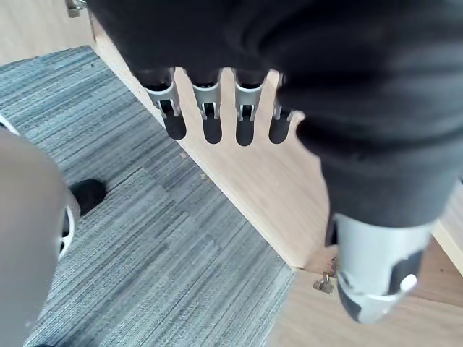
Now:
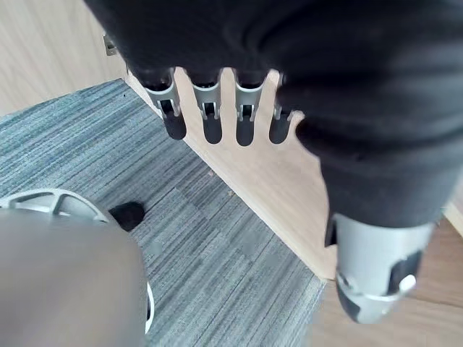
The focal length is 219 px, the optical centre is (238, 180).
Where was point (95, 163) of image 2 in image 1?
[54, 136]
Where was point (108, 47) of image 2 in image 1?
[70, 8]
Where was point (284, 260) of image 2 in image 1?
[256, 248]
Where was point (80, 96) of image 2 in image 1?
[43, 63]
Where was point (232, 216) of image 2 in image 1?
[204, 200]
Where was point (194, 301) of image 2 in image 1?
[157, 285]
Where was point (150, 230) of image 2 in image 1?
[112, 211]
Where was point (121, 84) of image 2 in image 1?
[89, 53]
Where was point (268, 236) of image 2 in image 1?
[240, 222]
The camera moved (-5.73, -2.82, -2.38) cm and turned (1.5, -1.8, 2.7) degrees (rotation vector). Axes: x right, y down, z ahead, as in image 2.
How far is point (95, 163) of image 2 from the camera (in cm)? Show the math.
Match in image 1: (54, 136)
Lens distortion: small
With the camera's turn undone = (54, 136) rotated by (-1.5, 1.8, -2.7) degrees = (65, 151)
Disparity in x = 65 - 95 = -30 px
Pixels from centre = 65 - 238 = -173 px
Depth = (focal length * move right - pixels from centre * move ahead) / disparity = (219 * (-5.73) - (-173) * (-2.38)) / (-30) = (-1254.87 - 411.74) / (-30) = -1666.61 / (-30) = 55.6 cm
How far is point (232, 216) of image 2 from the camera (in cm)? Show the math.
Match in image 1: (204, 200)
Lens distortion: small
With the camera's turn undone = (204, 200) rotated by (-1.5, 1.8, -2.7) degrees = (212, 207)
Disparity in x = 212 - 232 = -20 px
Pixels from centre = 212 - 238 = -26 px
Depth = (focal length * move right - pixels from centre * move ahead) / disparity = (219 * (-5.73) - (-26) * (-2.38)) / (-20) = (-1254.87 - 61.88) / (-20) = -1316.75 / (-20) = 65.8 cm
